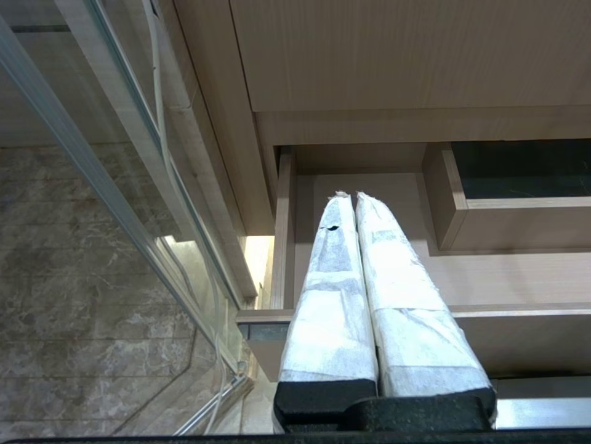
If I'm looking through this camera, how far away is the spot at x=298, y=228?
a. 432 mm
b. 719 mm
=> b. 719 mm
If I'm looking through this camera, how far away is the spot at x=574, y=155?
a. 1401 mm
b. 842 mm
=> b. 842 mm
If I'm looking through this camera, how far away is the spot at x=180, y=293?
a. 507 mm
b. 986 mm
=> a. 507 mm
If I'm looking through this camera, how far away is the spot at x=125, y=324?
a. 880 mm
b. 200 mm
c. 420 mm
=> a. 880 mm
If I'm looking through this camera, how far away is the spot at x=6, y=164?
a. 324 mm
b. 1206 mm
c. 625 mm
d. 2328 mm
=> b. 1206 mm
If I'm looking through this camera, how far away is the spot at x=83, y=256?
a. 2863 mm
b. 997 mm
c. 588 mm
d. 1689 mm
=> b. 997 mm
